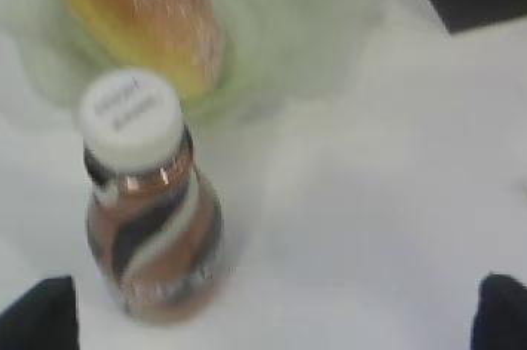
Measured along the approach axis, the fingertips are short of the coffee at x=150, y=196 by 0.124 m.
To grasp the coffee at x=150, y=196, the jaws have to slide left.
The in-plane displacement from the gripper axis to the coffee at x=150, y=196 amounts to 0.041 m to the left and 0.036 m down.
